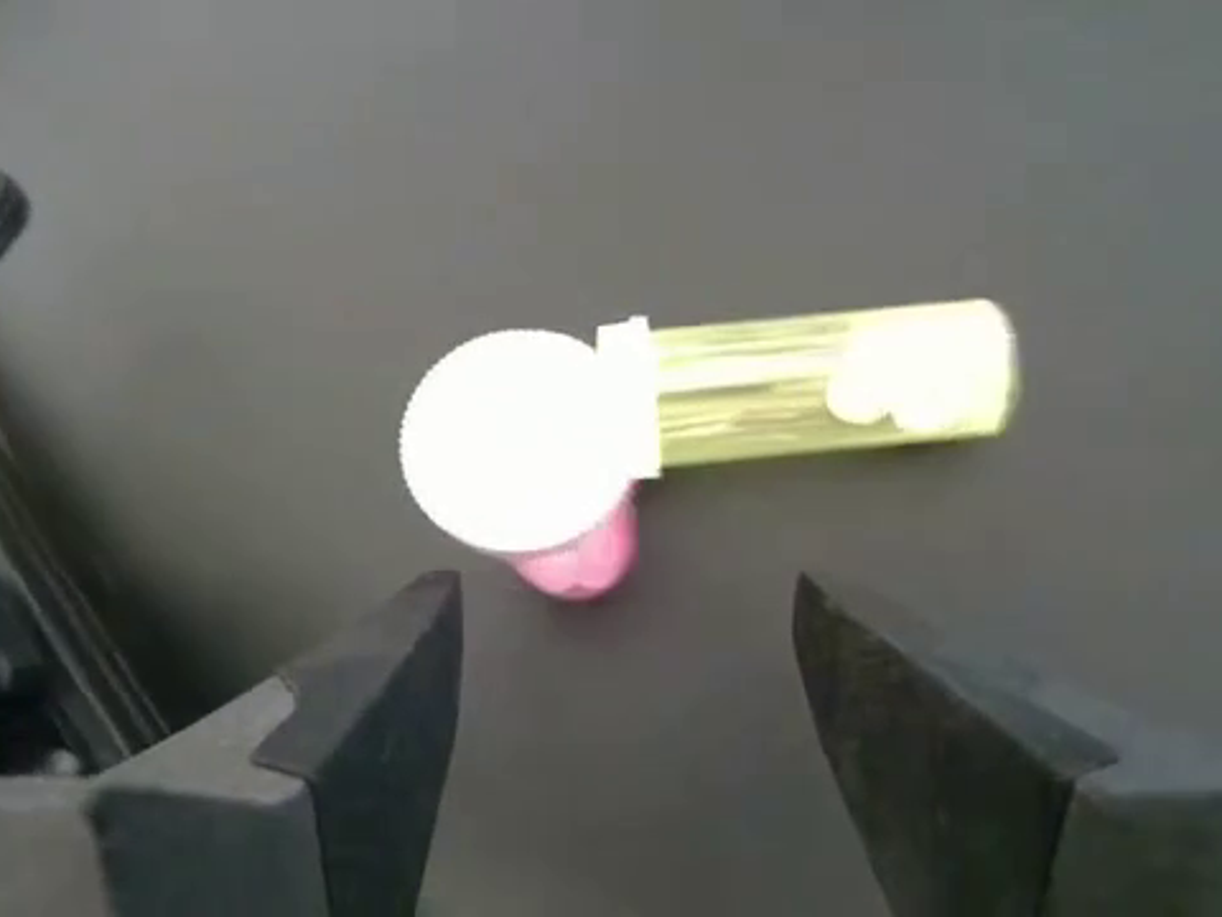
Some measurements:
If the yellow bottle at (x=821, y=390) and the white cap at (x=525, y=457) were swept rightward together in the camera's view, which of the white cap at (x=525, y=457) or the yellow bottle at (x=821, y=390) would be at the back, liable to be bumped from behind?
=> the white cap
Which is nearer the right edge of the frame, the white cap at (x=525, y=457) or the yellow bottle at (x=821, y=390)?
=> the yellow bottle
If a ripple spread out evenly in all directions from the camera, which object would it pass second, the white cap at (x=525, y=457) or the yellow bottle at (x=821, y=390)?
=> the yellow bottle
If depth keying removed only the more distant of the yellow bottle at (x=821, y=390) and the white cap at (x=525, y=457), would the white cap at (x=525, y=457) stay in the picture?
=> yes
